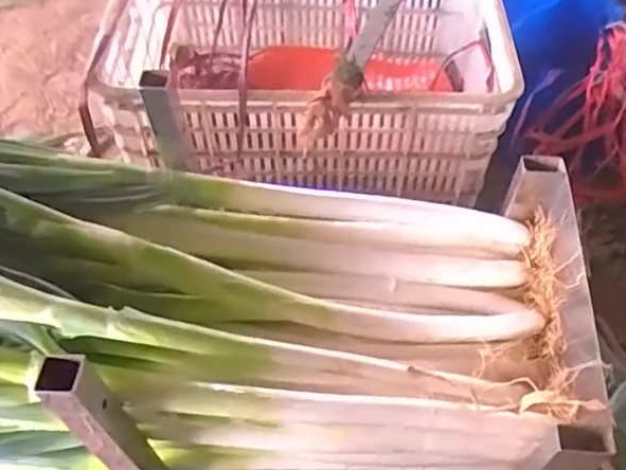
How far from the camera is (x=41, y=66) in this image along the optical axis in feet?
3.55

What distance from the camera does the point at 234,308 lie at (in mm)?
554

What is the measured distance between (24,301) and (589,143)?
0.89 metres

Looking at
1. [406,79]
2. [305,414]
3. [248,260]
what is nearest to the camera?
[305,414]

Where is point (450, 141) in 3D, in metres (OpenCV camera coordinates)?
(0.177, -0.120, 0.820)

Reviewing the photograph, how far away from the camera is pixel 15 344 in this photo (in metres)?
0.47

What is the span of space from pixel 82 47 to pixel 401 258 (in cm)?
78.7

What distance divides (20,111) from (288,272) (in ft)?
2.32

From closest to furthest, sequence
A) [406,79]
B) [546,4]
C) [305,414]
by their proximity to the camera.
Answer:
[305,414]
[406,79]
[546,4]

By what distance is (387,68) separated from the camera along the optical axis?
1.04m

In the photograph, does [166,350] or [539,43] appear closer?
[166,350]

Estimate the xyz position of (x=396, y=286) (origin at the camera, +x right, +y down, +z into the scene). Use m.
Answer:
(0.079, 0.048, 0.599)

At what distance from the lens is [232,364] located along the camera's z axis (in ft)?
1.66

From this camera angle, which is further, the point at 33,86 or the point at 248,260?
the point at 33,86

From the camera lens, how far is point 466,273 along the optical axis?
1.932 feet

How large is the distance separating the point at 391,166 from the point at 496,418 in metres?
0.45

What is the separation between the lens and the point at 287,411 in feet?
1.58

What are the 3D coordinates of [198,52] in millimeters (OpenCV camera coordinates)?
(-172, -278, 1011)

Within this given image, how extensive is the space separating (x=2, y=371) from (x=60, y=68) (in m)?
0.84

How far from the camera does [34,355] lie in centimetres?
45.9

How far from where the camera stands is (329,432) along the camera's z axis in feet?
1.66

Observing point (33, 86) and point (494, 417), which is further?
point (33, 86)

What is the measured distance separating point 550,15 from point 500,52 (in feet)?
1.15
